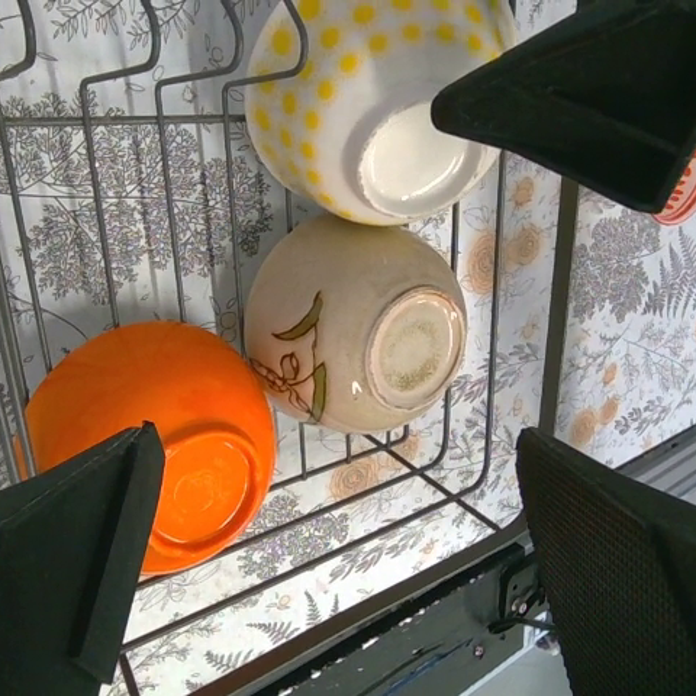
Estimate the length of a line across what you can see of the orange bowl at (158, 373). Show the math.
True size: about 10.1 cm
Edges: (75, 349), (249, 521)
Size in the image = sqrt((249 - 75)^2 + (521 - 349)^2) = 245 px
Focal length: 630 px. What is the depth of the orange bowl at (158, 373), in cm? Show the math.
Distance from the camera = focal length * true size / size in the image = 630 * 10.1 / 245 = 26.0 cm
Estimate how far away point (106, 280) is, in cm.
28.4
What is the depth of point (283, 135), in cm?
24.7
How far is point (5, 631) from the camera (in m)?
0.081
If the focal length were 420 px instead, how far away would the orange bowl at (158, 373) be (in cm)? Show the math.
Distance from the camera = focal length * true size / size in the image = 420 * 10.1 / 245 = 17.3 cm
